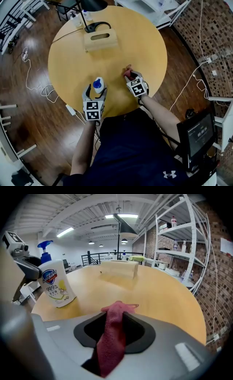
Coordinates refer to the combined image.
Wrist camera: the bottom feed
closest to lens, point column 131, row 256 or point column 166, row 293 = point column 166, row 293
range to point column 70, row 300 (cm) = 16.0
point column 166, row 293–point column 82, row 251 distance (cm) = 550.0
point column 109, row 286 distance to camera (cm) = 23.9
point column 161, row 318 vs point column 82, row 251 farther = point column 82, row 251
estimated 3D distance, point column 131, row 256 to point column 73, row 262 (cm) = 402.2
